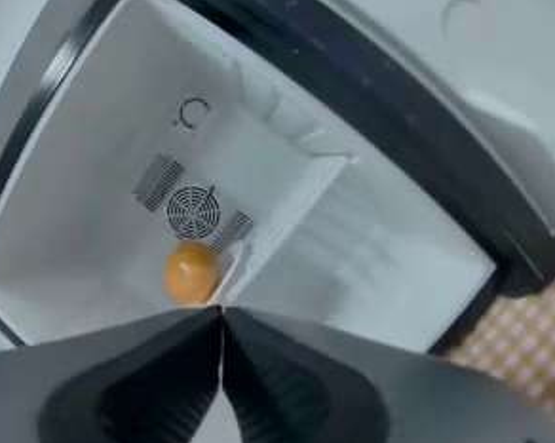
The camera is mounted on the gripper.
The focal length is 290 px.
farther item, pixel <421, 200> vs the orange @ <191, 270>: The orange @ <191, 270>.
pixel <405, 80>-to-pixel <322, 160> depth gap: 7.1 inches.
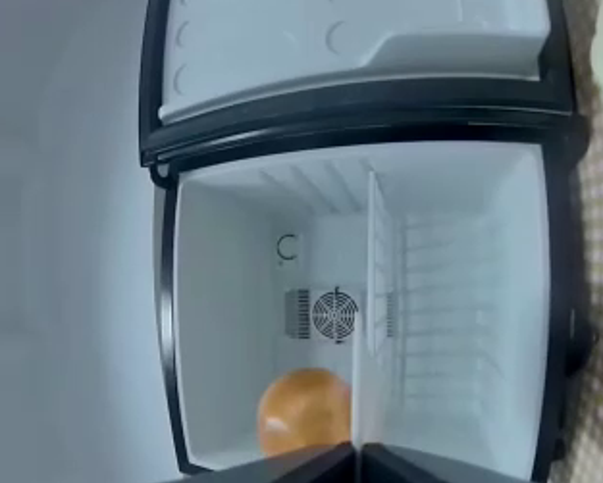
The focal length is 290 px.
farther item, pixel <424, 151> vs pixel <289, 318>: Pixel <289, 318>.
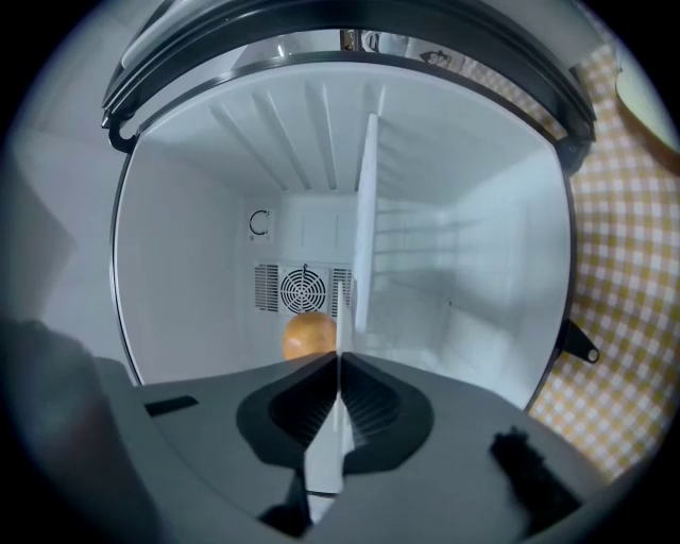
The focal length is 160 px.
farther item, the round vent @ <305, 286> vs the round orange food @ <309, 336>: The round vent.
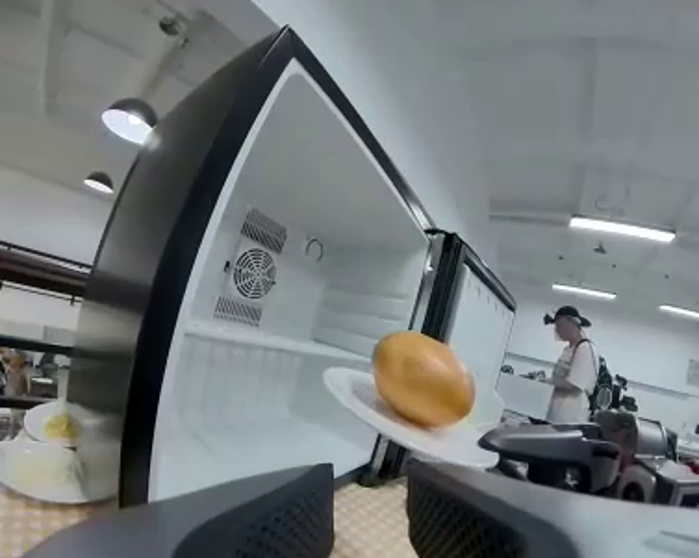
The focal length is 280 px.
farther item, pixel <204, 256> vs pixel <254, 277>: Pixel <254, 277>.
